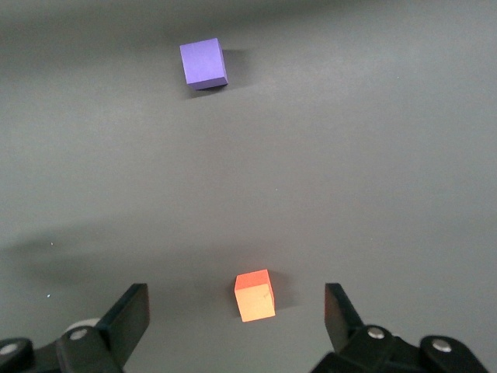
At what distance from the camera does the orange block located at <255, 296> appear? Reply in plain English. 534 millimeters, roughly.
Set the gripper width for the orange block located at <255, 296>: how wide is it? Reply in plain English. I'd put it at 66 millimeters.
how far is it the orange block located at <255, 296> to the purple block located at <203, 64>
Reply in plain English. 402 millimeters or so.
